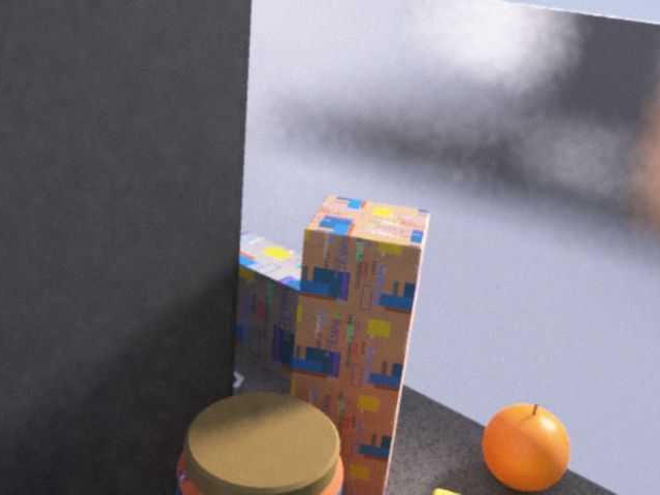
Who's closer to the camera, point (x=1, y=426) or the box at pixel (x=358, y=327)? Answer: point (x=1, y=426)
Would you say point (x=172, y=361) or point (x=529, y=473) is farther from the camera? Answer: point (x=529, y=473)
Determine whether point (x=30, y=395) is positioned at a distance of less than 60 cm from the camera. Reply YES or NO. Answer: YES
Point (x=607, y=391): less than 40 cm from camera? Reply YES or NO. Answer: NO
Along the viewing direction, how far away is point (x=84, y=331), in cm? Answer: 37.3 cm
